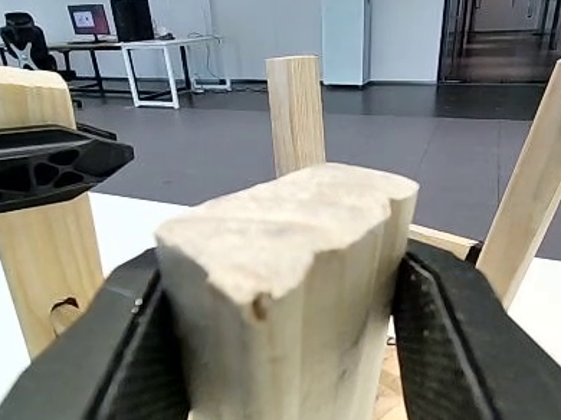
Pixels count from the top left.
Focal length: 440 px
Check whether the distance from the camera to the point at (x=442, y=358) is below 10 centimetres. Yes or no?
yes
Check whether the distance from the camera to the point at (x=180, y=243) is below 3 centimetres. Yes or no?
no
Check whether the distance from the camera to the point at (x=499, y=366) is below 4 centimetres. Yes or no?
no
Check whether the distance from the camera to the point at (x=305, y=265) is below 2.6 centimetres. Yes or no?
no
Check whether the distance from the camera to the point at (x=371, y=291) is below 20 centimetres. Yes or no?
yes
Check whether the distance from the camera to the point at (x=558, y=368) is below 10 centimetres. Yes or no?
yes
